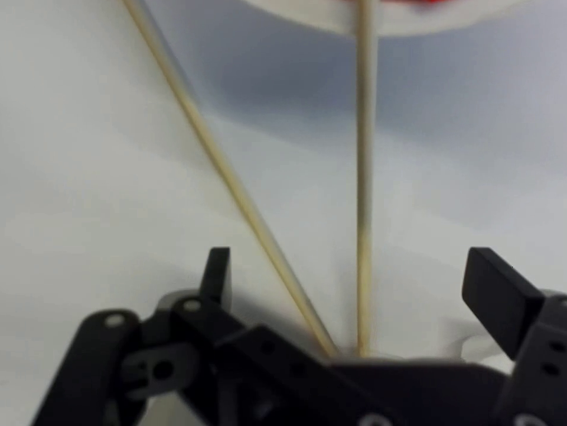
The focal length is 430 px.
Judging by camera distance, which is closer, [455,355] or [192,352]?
[192,352]

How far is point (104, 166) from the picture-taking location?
0.608 ft

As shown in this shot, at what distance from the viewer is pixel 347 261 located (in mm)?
206

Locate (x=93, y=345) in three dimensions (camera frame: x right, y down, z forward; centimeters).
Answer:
(-4.3, 3.0, 9.7)

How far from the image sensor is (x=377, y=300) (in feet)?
0.702

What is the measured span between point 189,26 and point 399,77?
8.5 cm

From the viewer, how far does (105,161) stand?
185mm

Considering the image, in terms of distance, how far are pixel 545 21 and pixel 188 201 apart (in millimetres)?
160

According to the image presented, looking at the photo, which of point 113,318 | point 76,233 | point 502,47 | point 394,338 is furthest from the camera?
point 394,338

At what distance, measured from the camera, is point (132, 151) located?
18.3 cm

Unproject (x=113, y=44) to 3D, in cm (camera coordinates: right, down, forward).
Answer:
(-6.7, -6.6, 16.8)

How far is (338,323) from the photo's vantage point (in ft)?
0.714

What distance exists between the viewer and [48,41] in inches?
6.56

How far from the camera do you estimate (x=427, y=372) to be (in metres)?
0.095

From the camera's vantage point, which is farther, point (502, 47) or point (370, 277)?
point (370, 277)

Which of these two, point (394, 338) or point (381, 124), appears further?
point (394, 338)

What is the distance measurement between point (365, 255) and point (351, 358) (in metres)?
0.059

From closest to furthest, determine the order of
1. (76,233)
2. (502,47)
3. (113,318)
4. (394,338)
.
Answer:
(113,318) < (502,47) < (76,233) < (394,338)

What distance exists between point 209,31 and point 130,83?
0.038m

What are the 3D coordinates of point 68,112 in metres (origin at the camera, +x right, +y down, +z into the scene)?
(-0.090, -0.042, 0.177)

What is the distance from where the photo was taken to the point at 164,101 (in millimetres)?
177

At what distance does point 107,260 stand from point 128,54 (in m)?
0.093

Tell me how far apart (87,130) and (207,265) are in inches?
3.43
